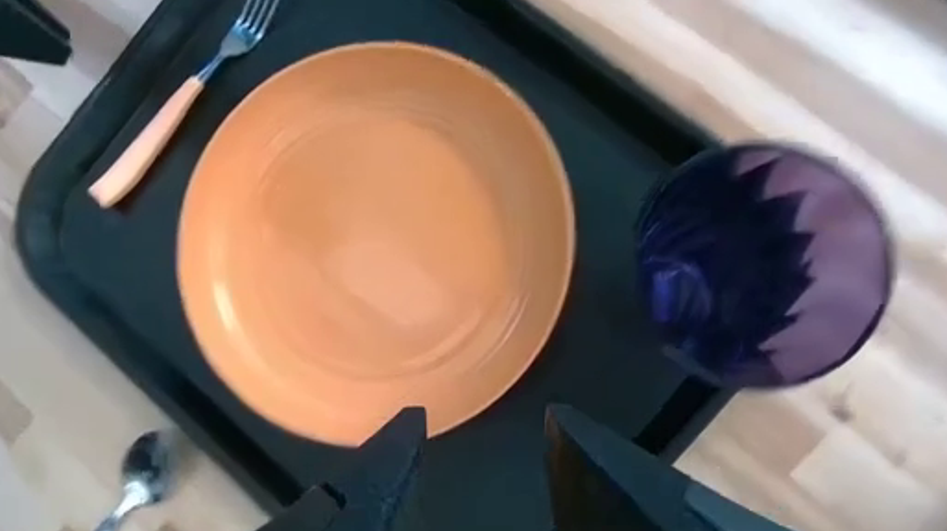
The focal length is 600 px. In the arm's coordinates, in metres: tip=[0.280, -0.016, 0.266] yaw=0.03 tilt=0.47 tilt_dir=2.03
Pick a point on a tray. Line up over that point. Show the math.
Tray: at (98, 253)
Where the gripper would land: (543, 386)
Error right in the image ~ -0.318 m
Error up in the image ~ 0.094 m
Image right, in the arm's axes = (cos(yaw), sin(yaw)) = (cos(0.03), sin(0.03)) = (1.000, 0.030)
Image up, in the arm's axes = (-sin(yaw), cos(yaw)) = (-0.030, 1.000)
Move = error right * image right + error up * image up = -0.318 * (1.000, 0.030) + 0.094 * (-0.030, 1.000) = (-0.321, 0.084) m
New position = tip + move = (0.280, -0.016) + (-0.321, 0.084) = (-0.041, 0.068) m
Distance to move = sqrt((-0.321)**2 + 0.084**2) = 0.332 m
Lined up to begin with (within 0.02 m)? 0.332 >= 0.02, so no
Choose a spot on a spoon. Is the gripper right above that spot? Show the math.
Spoon: at (148, 465)
Where the gripper would land: (543, 386)
Error right in the image ~ -0.263 m
Error up in the image ~ -0.056 m
Image right, in the arm's axes = (cos(yaw), sin(yaw)) = (cos(0.03), sin(0.03)) = (1.000, 0.030)
Image up, in the arm's axes = (-sin(yaw), cos(yaw)) = (-0.030, 1.000)
Move = error right * image right + error up * image up = -0.263 * (1.000, 0.030) + (-0.056) * (-0.030, 1.000) = (-0.261, -0.064) m
New position = tip + move = (0.280, -0.016) + (-0.261, -0.064) = (0.019, -0.080) m
Distance to move = sqrt((-0.261)**2 + (-0.064)**2) = 0.269 m
Lined up (within 0.02 m)? 0.269 >= 0.02, so no
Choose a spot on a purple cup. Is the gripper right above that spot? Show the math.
Purple cup: at (800, 251)
Where the gripper would land: (543, 386)
Error right in the image ~ 0.104 m
Error up in the image ~ 0.057 m
Image right, in the arm's axes = (cos(yaw), sin(yaw)) = (cos(0.03), sin(0.03)) = (1.000, 0.030)
Image up, in the arm's axes = (-sin(yaw), cos(yaw)) = (-0.030, 1.000)
Move = error right * image right + error up * image up = 0.104 * (1.000, 0.030) + 0.057 * (-0.030, 1.000) = (0.102, 0.060) m
New position = tip + move = (0.280, -0.016) + (0.102, 0.060) = (0.382, 0.044) m
Distance to move = sqrt(0.102**2 + 0.060**2) = 0.118 m
Lined up (within 0.02 m)? 0.118 >= 0.02, so no
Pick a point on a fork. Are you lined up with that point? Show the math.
Fork: at (122, 176)
Where the gripper would land: (543, 386)
Error right in the image ~ -0.291 m
Error up in the image ~ 0.145 m
Image right, in the arm's axes = (cos(yaw), sin(yaw)) = (cos(0.03), sin(0.03)) = (1.000, 0.030)
Image up, in the arm's axes = (-sin(yaw), cos(yaw)) = (-0.030, 1.000)
Move = error right * image right + error up * image up = -0.291 * (1.000, 0.030) + 0.145 * (-0.030, 1.000) = (-0.295, 0.136) m
New position = tip + move = (0.280, -0.016) + (-0.295, 0.136) = (-0.015, 0.120) m
Distance to move = sqrt((-0.295)**2 + 0.136**2) = 0.325 m
Lined up (within 0.02 m)? 0.325 >= 0.02, so no
